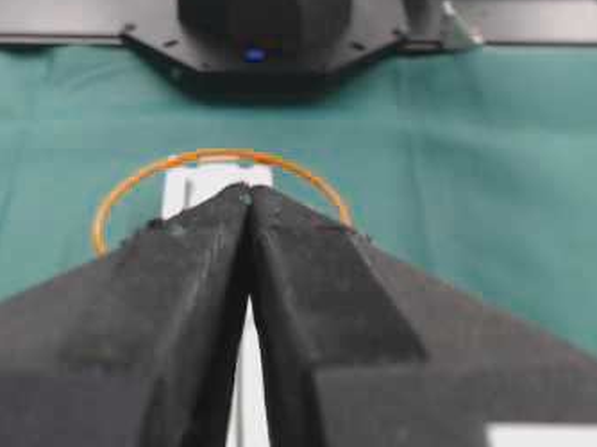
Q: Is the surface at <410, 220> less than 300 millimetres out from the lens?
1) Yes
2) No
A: 2
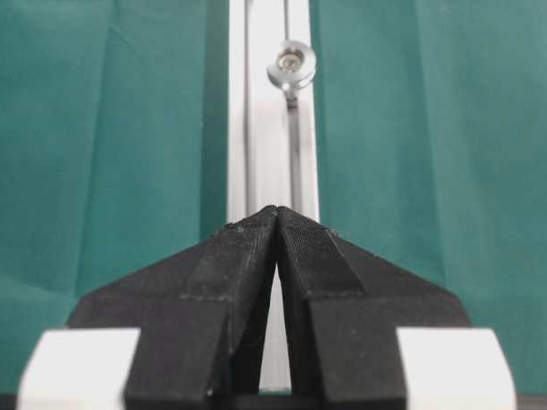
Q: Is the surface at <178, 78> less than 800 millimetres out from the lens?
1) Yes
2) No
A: 1
